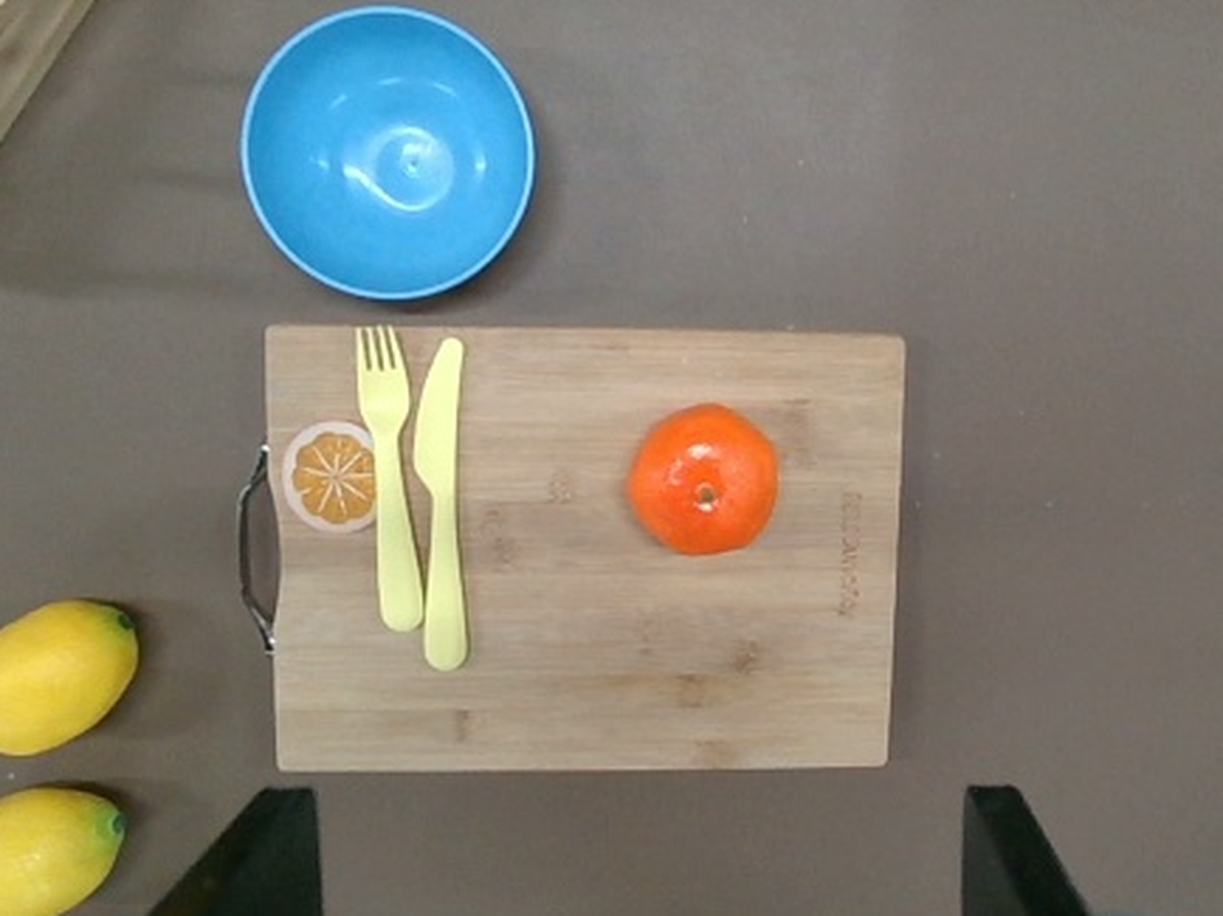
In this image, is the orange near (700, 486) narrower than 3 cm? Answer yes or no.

No

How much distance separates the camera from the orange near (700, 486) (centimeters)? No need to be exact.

52 cm or so.

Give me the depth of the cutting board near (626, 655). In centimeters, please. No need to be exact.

Somewhere near 58 cm.

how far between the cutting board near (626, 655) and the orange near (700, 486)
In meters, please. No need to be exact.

Just about 0.12 m.

